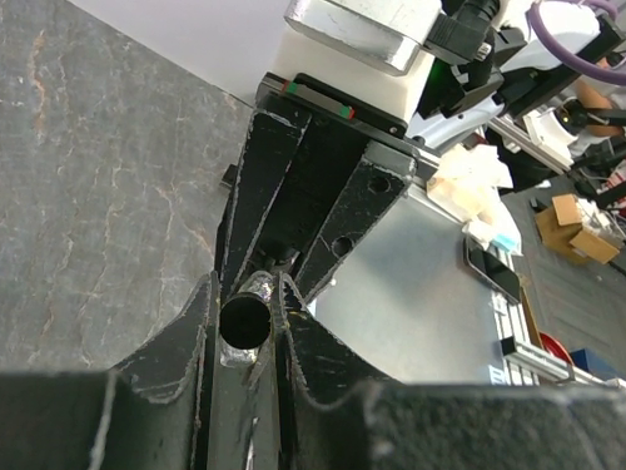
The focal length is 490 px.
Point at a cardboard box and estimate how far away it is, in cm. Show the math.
Location: (565, 233)
Edge pixels: (548, 208), (593, 260)
Size in the image = sqrt((593 - 548)^2 + (260 - 208)^2) = 69 px
Actual size ≈ 40.3 cm
Depth = focal length * actual size / size in the image = 490 * 40.3 / 69 = 286.2 cm
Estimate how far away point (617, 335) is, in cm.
283.6
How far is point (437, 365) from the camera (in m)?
0.717
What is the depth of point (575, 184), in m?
3.669
